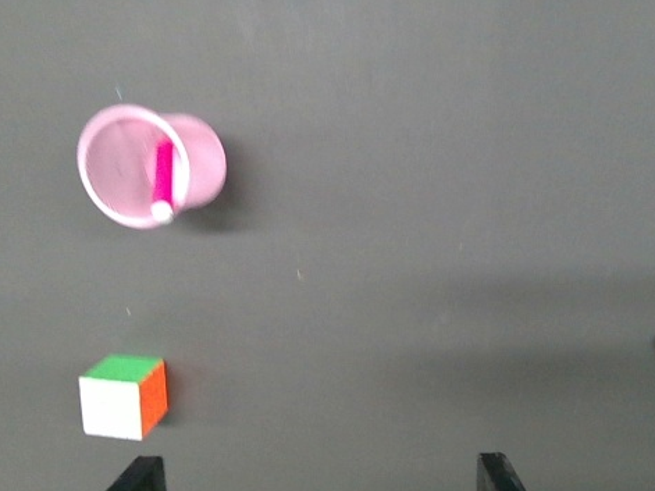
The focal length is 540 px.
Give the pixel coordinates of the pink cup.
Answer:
(199,162)

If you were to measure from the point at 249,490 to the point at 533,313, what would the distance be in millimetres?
365

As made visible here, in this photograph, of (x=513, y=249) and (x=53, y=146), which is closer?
(x=513, y=249)

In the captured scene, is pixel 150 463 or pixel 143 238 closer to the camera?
pixel 150 463

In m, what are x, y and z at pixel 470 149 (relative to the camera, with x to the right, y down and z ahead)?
(0.128, -0.085, 0.482)

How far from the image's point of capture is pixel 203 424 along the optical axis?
0.582m

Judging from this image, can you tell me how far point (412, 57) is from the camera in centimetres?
47.5

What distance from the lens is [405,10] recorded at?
468 millimetres

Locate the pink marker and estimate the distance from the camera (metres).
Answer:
[163, 178], 0.453 metres

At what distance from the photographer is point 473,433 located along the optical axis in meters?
0.536

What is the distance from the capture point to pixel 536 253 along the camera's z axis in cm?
49.1

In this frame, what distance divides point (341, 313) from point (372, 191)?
12.4 cm

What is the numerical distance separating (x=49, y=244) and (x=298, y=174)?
0.271 metres

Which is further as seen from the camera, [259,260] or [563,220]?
[259,260]

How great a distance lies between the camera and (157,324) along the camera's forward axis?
0.566 m

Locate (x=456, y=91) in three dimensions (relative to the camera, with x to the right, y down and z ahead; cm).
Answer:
(11.3, -13.4, 47.5)

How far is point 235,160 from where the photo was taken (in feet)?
1.700

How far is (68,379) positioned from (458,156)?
47.4 cm

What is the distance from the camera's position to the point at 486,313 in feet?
1.672
